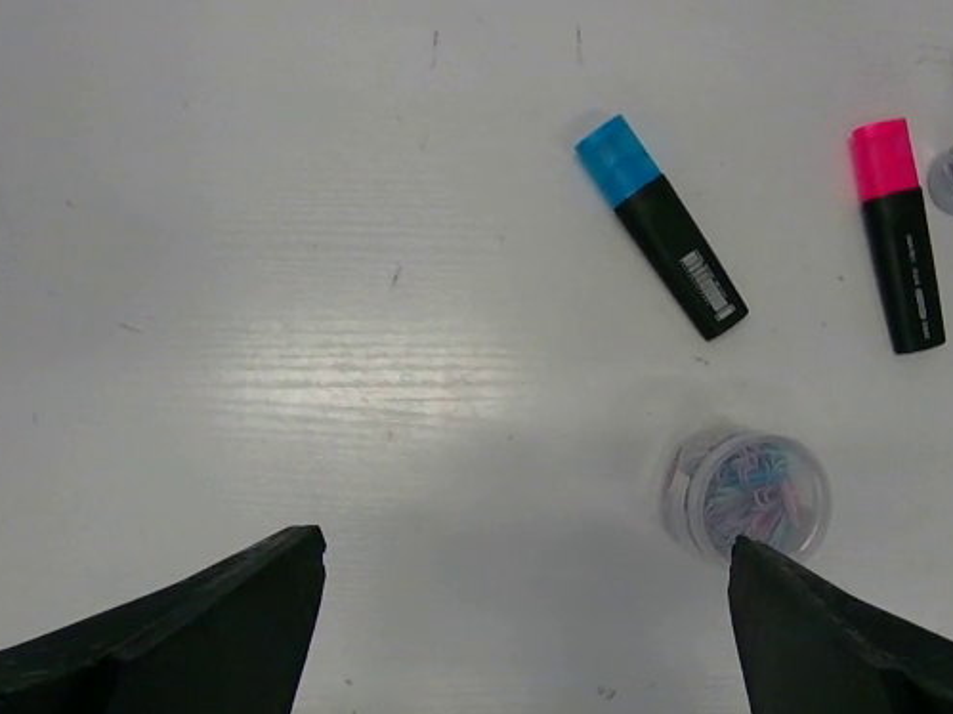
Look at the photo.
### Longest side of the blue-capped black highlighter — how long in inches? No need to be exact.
about 4 inches

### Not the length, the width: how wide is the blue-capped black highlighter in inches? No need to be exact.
about 1 inch

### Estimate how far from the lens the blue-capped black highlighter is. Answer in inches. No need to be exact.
about 13 inches

